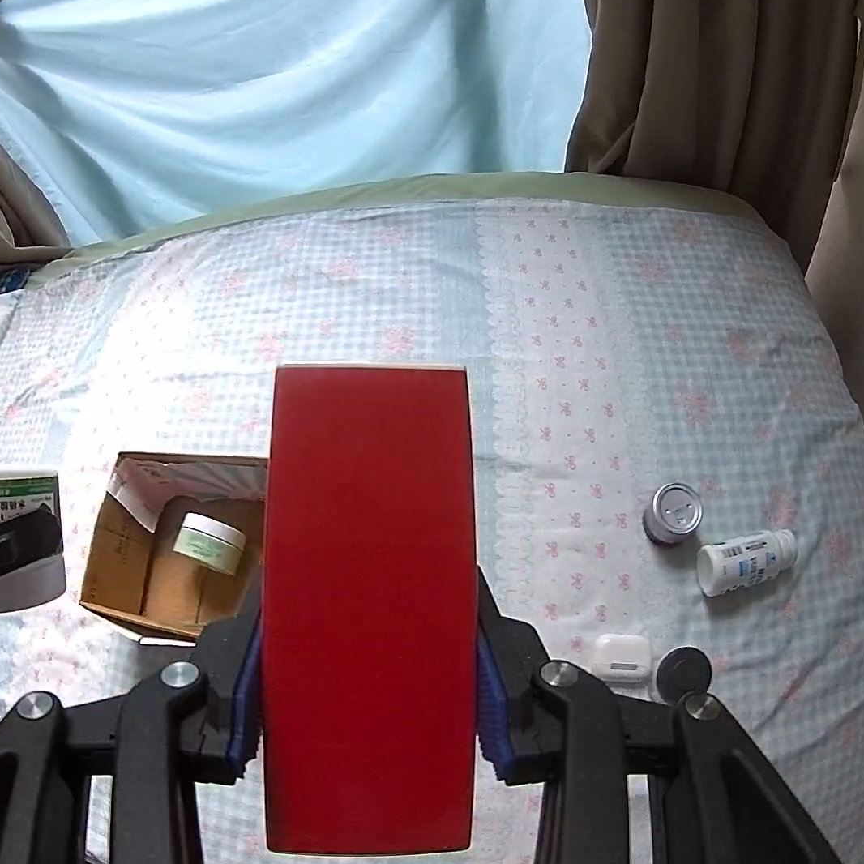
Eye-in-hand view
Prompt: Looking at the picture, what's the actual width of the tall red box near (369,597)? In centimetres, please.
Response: 4

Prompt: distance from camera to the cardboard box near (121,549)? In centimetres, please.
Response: 48

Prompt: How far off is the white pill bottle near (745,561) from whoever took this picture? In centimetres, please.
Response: 33

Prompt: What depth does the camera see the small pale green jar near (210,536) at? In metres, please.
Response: 0.45

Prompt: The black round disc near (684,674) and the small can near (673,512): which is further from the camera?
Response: small can

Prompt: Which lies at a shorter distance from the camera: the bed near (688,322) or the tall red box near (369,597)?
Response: tall red box

